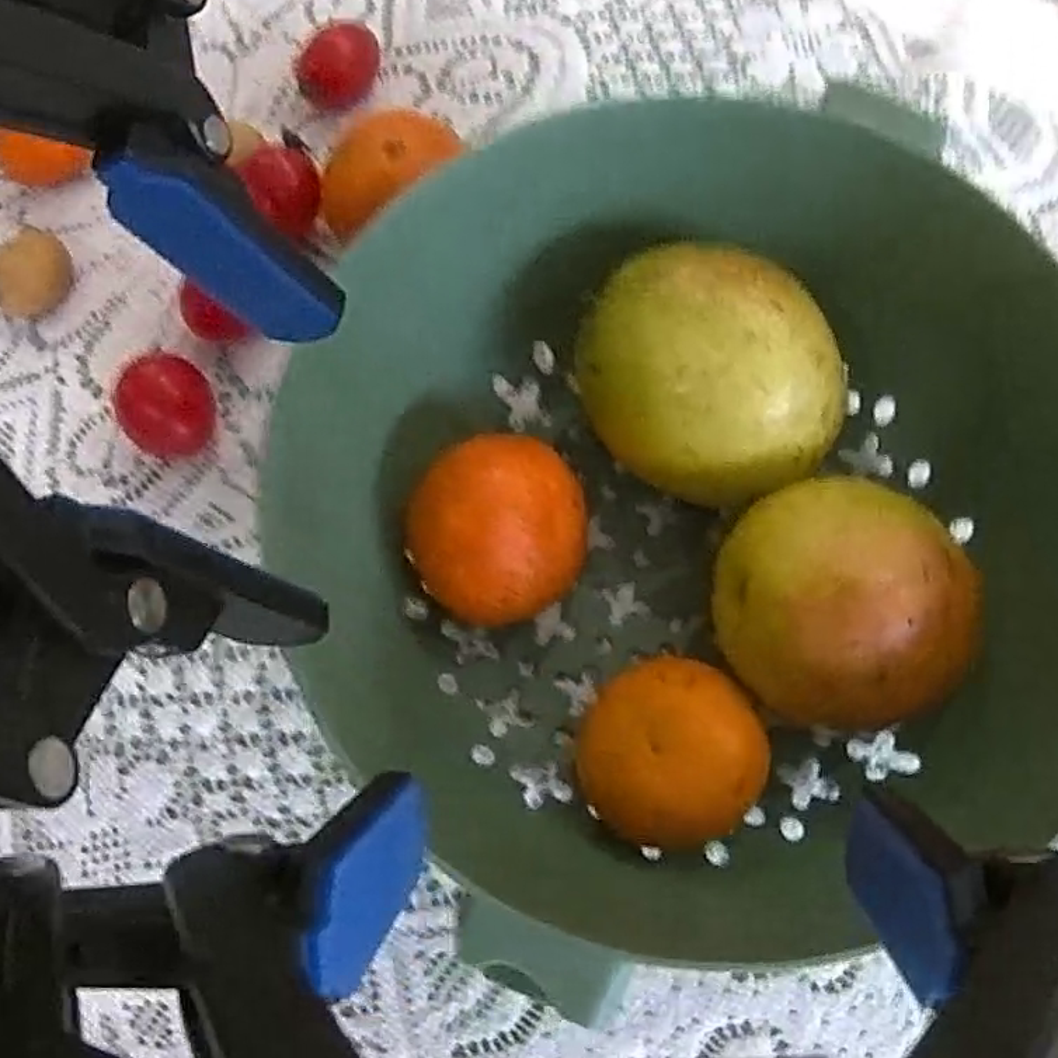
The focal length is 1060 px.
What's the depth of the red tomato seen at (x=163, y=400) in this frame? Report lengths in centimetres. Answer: 26.6 centimetres
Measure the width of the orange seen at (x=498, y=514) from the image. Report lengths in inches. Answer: 1.7 inches
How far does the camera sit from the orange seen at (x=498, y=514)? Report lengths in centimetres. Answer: 24.3 centimetres
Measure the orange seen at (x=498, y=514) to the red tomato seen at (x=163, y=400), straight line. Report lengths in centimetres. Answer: 10.5 centimetres
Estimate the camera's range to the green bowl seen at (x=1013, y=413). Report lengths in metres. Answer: 0.253 metres
